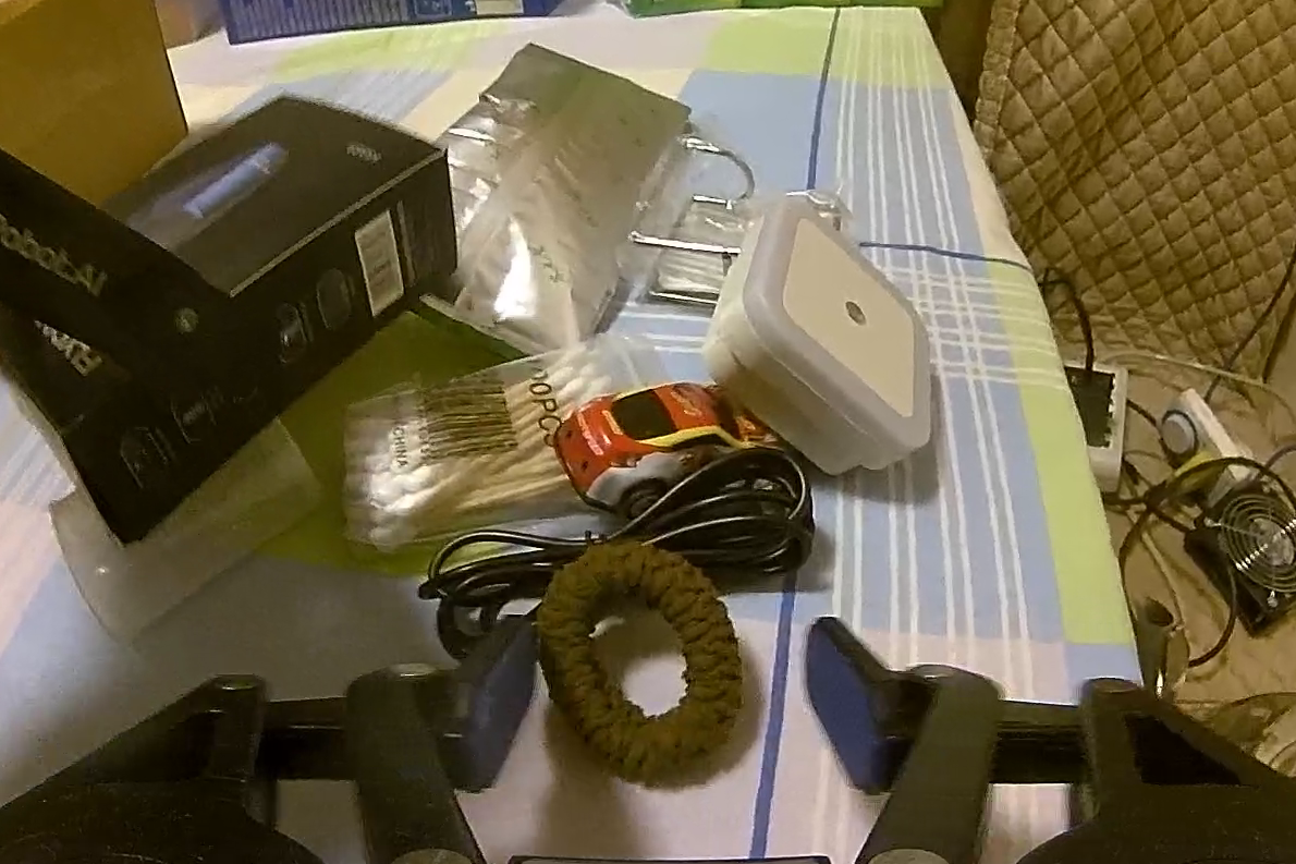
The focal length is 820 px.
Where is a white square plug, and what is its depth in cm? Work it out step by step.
Location: (823, 339)
Edges: (734, 260), (921, 447)
Size in the image = √((921 - 734)² + (447 - 260)²) = 264 px
Real size ≈ 7.0 cm
Distance from the camera = focal length × real size / size in the image = 820 × 7.0 / 264 = 21.7 cm
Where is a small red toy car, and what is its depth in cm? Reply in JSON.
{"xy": [656, 428], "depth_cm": 19.8}
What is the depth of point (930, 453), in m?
0.236
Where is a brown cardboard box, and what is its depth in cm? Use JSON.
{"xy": [19, 121], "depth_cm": 28.4}
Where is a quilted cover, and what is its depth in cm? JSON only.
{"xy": [1160, 68], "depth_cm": 56.4}
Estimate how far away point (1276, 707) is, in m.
0.322
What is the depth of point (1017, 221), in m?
0.677
